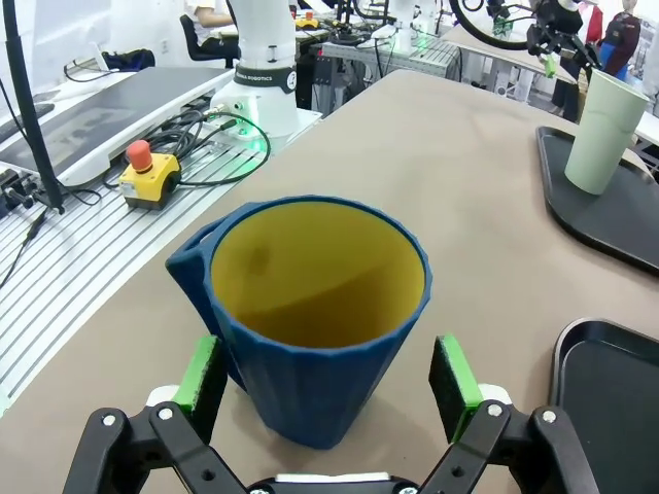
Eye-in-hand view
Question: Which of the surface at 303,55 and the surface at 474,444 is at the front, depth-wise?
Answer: Measured from the camera, the closer of the surface at 303,55 and the surface at 474,444 is the surface at 474,444.

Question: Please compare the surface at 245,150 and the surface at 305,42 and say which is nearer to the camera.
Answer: Of the surface at 245,150 and the surface at 305,42, the lower depth value goes to the surface at 245,150.

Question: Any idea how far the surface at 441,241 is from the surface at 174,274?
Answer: The distance separating the surface at 441,241 and the surface at 174,274 is roughly 9.5 inches.

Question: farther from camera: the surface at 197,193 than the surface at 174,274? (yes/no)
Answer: yes

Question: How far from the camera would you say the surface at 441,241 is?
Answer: Relative to the camera, the surface at 441,241 sits at a depth of 12.8 inches.

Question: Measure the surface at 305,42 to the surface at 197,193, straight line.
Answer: Going straight from the surface at 305,42 to the surface at 197,193 covers 52.5 inches.

